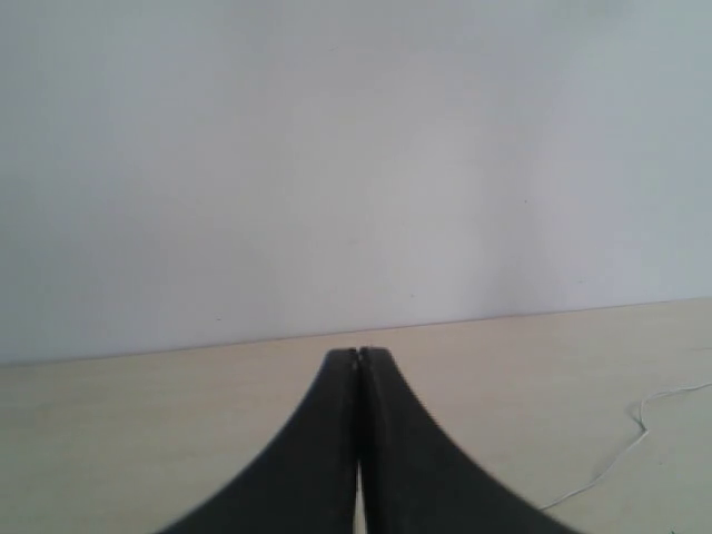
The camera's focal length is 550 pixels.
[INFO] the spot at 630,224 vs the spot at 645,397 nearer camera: the spot at 645,397
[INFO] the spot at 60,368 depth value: 64.0 centimetres
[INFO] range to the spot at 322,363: 64.3 centimetres
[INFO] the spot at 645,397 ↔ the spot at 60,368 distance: 64.2 centimetres
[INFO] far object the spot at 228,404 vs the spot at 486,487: the spot at 228,404
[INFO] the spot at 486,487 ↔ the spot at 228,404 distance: 53.3 centimetres
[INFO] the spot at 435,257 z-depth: 71.7 centimetres
